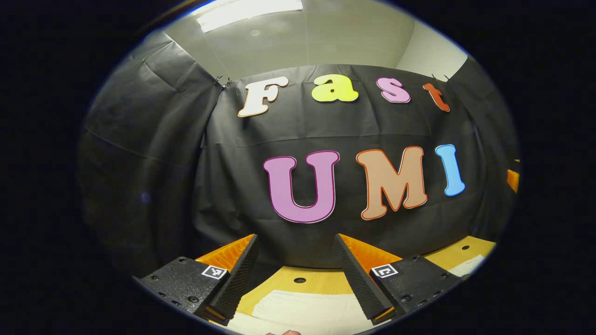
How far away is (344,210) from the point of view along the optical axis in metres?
0.51

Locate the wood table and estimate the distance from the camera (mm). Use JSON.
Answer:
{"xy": [321, 281], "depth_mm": 458}

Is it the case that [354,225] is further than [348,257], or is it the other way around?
[354,225]

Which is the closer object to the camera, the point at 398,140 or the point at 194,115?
the point at 398,140

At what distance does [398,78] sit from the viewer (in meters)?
0.57

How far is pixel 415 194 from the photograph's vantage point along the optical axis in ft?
1.50

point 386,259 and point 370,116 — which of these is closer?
point 386,259

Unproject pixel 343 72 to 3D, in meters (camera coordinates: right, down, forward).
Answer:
(0.259, -0.623, 0.639)

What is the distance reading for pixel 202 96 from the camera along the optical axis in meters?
0.63

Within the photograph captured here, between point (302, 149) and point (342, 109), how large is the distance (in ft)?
0.90

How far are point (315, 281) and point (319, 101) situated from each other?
3.012 ft

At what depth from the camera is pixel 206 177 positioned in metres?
0.64

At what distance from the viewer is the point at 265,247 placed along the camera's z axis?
58.4 cm

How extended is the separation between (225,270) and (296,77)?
0.91 meters

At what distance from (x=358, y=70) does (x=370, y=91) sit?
22.5 cm

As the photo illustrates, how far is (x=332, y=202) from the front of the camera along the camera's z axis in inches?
20.25

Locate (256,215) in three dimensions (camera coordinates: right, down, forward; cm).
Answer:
(-17.1, 21.3, 57.8)

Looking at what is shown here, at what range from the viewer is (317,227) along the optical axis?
526mm
